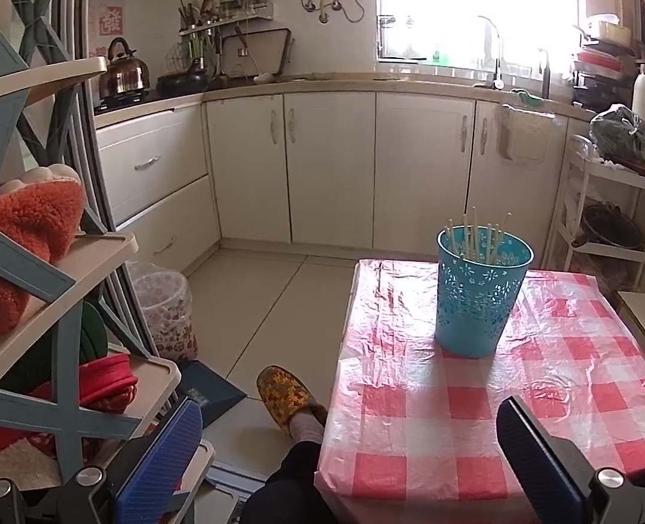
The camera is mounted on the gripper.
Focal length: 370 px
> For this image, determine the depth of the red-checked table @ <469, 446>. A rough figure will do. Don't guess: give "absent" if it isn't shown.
0.35 m
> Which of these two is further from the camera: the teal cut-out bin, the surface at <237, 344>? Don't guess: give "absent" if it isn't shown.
The surface at <237, 344>
